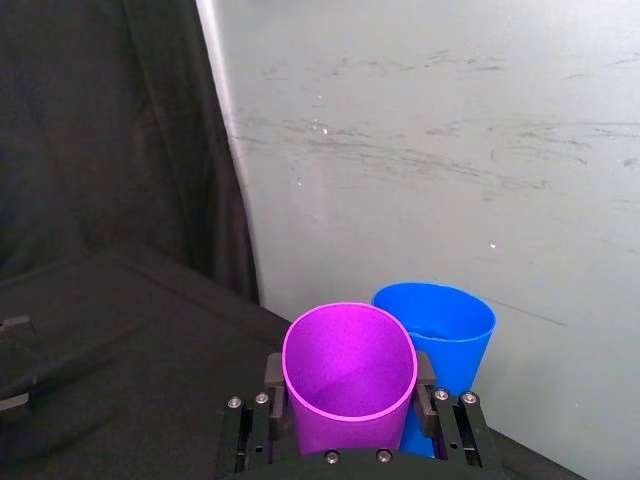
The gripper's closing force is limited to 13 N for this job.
Checking: how far is pixel [262, 228] from my camera right now? (Unit: centimetres) Leave out the unit.

96.9

How far from pixel [457, 46] is the purple cup near [349, 369]? (Unit: centimetres) Leave out the unit.

46.8

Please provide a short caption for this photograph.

Two colourful cups at a black gripper

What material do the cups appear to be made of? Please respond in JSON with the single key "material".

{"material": "plastic"}

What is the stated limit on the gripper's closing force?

13 N

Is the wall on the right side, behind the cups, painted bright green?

No, the surface behind the cups is grey, with dark scuff marks.

